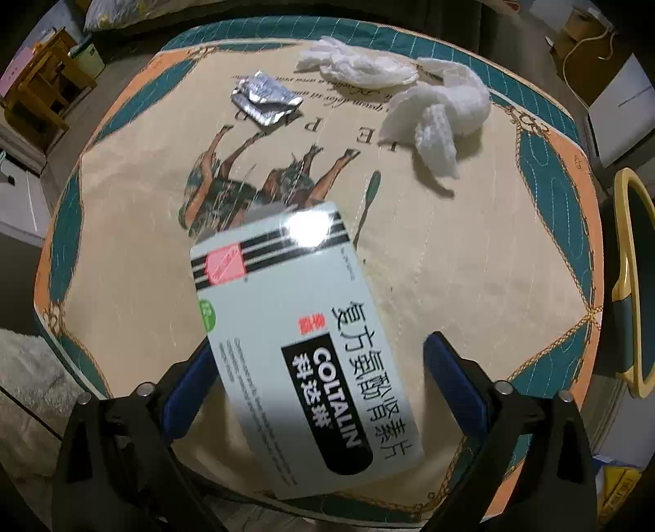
Query: The surface at 470,181: how much farther than the surface at 231,292, in centimetres?
Result: 3.0
Query: How far from the surface at 470,181 is the surface at 164,146, in centimetres?
Result: 20.8
Query: Distance from the surface at 231,292 to the surface at 367,312, in centimetres?
Result: 5.4
Query: Which is farther from the spot the photo was taken from, the surface at 453,92 or the surface at 195,109?
Result: surface at 195,109
Query: Find the depth of the surface at 367,312. In centimetres, please.
Result: 9.5
